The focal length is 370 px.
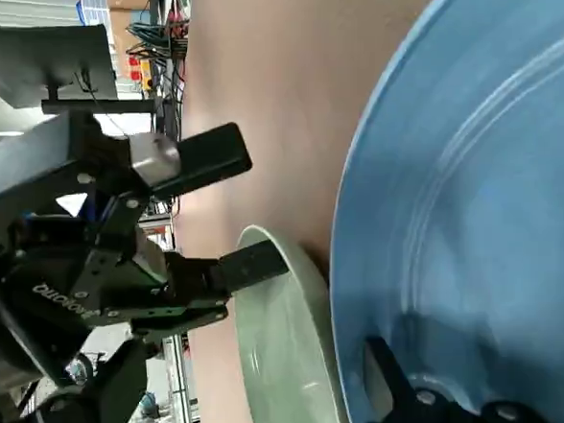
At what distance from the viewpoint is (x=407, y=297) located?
0.140m

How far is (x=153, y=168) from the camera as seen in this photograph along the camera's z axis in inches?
6.18

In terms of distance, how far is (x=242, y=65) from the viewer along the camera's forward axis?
327mm

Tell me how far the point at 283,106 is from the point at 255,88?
0.208ft

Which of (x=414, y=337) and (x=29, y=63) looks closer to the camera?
(x=414, y=337)

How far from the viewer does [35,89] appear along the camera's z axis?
0.986 m

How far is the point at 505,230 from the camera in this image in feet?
0.333

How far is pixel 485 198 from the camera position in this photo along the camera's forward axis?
105 millimetres

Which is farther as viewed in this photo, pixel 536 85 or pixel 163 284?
pixel 163 284

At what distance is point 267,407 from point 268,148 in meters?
0.204

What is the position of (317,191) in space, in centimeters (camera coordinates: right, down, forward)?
(2.0, -1.1, 21.0)

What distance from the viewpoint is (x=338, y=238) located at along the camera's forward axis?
0.453ft

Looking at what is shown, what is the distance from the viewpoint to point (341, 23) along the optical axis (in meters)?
0.169

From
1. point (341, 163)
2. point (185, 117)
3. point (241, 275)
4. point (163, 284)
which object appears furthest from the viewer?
point (185, 117)

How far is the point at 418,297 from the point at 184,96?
2.208ft

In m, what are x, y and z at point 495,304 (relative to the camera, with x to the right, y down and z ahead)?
(0.062, 0.027, 0.108)

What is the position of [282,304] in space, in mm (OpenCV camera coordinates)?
(0, 68, 273)

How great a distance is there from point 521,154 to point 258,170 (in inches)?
9.23

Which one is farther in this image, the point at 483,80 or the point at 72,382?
the point at 72,382

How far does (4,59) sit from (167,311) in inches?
36.39

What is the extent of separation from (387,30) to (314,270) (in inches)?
4.48

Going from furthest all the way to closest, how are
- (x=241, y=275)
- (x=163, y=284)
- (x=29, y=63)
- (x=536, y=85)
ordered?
1. (x=29, y=63)
2. (x=241, y=275)
3. (x=163, y=284)
4. (x=536, y=85)

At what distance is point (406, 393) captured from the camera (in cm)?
10.3
